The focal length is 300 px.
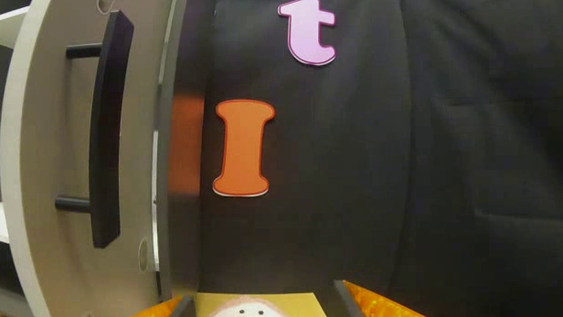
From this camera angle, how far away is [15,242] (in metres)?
0.094

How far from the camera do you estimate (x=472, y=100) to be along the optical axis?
762mm

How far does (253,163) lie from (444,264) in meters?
0.727

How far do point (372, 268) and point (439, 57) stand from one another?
0.882m

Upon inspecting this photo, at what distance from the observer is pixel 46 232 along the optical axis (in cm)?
11.5

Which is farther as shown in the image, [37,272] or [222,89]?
[222,89]

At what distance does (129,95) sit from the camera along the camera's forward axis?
247 mm

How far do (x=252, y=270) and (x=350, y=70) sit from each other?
0.818 m

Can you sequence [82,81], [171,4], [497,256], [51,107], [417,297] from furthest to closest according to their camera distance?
[417,297]
[497,256]
[171,4]
[82,81]
[51,107]

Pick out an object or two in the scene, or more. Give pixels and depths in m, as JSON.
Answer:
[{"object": "long black bar handle", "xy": [108, 126], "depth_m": 0.134}, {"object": "black cloth wall", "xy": [493, 135], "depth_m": 0.701}]

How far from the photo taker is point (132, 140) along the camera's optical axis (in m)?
0.274

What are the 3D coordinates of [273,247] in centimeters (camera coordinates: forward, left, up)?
(89.7, 2.1, -32.2)

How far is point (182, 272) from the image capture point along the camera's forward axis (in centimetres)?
45.6

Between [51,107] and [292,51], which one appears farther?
[292,51]

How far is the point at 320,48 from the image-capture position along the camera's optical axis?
0.906 m

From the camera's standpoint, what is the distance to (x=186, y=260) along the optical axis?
51.6cm

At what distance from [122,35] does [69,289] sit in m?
0.179

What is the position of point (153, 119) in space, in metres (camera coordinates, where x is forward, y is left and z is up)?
(0.345, 0.163, 0.059)
